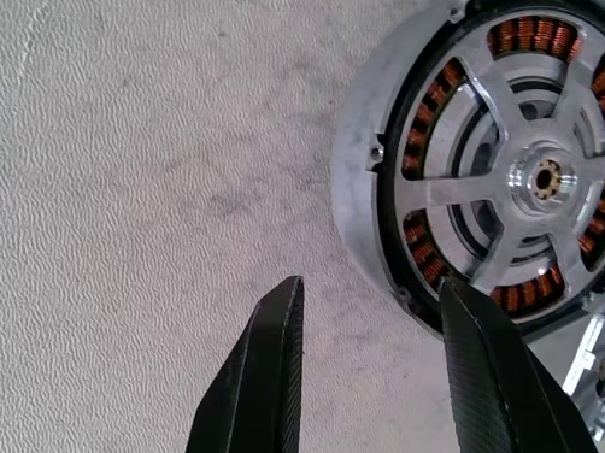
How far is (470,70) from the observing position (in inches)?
4.67

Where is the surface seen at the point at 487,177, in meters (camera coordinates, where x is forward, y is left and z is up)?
(0.120, -0.047, 0.013)

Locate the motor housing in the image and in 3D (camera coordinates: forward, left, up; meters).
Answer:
[362,193], at (0.126, -0.016, 0.009)

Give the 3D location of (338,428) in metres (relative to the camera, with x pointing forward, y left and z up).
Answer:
(0.163, -0.012, -0.069)

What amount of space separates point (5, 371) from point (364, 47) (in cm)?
13.1

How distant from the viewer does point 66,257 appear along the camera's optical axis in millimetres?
123

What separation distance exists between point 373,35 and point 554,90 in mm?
53

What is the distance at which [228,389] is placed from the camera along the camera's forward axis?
6.9 cm

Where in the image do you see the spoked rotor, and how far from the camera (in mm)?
(542, 176), 126 mm

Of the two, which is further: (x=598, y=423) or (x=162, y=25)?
(x=598, y=423)

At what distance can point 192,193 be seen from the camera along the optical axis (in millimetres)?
132

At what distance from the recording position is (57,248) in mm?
122

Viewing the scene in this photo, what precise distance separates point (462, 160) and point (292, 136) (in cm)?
4.8

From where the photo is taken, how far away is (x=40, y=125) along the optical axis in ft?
0.378

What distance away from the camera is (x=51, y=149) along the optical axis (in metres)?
0.117

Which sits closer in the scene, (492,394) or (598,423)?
(492,394)

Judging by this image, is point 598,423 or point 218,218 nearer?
point 218,218

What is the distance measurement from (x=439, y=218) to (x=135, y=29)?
90 millimetres

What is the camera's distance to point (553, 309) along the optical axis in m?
0.140
